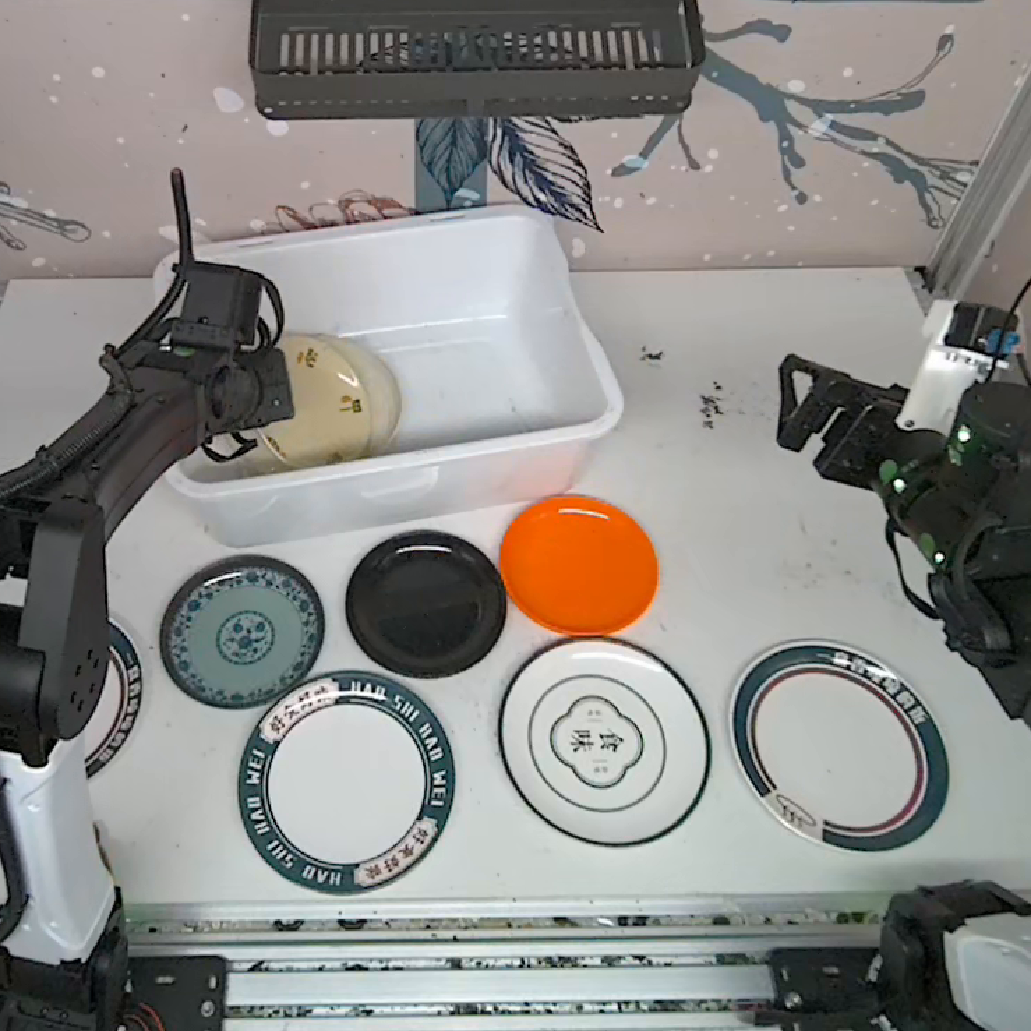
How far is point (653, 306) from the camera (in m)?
1.223
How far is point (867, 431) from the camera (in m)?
0.683
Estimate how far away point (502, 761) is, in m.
0.851
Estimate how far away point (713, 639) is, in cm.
93.5
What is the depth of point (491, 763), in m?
0.865
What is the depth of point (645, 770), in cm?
85.6
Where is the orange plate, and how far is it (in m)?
(575, 562), 0.978 m
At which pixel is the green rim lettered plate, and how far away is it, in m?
(348, 765), 0.860 m
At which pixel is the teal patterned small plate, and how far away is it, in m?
(271, 656), 0.928 m
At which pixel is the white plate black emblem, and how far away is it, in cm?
(603, 741), 87.5 cm
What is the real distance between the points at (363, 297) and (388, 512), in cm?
26.7
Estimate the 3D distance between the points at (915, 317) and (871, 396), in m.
0.636
